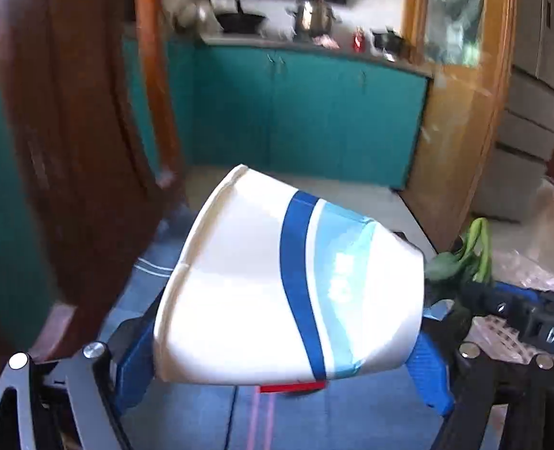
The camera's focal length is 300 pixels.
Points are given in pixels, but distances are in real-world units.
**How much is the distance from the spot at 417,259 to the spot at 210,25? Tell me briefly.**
Best guess: 180.6 cm.

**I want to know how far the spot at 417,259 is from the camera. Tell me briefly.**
9.3 cm from the camera.

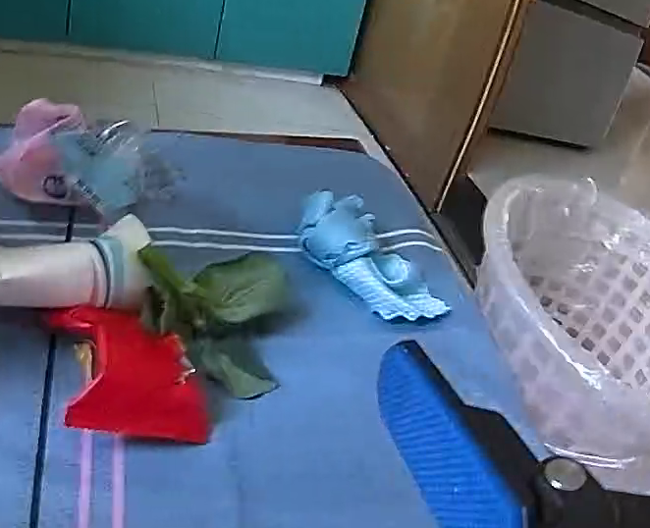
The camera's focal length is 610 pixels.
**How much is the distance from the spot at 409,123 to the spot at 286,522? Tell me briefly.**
Best guess: 133.3 cm.

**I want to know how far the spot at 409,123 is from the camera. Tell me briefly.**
147.7 cm from the camera.

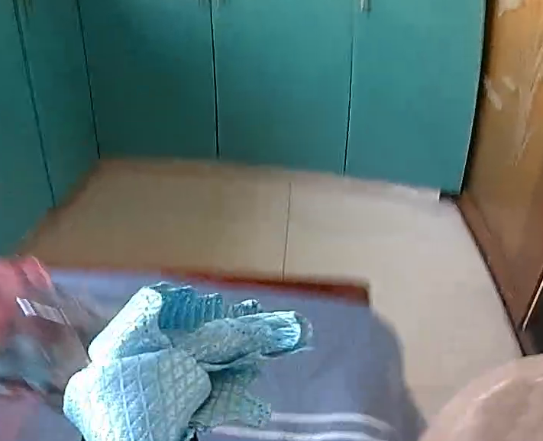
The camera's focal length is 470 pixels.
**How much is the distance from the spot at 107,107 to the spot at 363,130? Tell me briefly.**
Best guess: 82.5 cm.

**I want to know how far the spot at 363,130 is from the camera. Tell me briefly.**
147.1 cm from the camera.

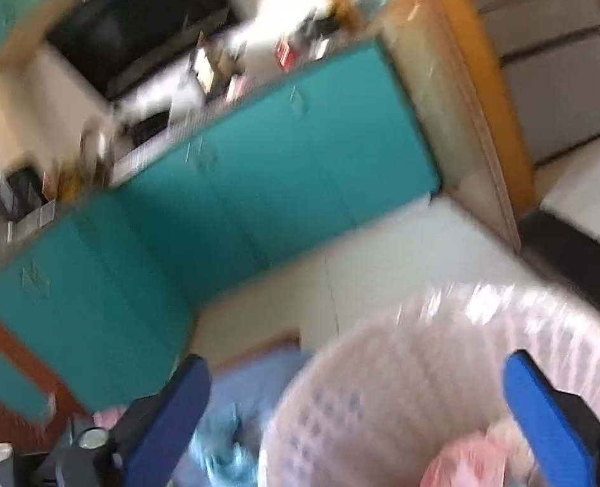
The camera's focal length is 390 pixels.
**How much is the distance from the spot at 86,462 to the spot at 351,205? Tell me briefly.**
Best guess: 158.5 cm.

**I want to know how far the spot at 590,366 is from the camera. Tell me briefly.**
21.1 cm from the camera.

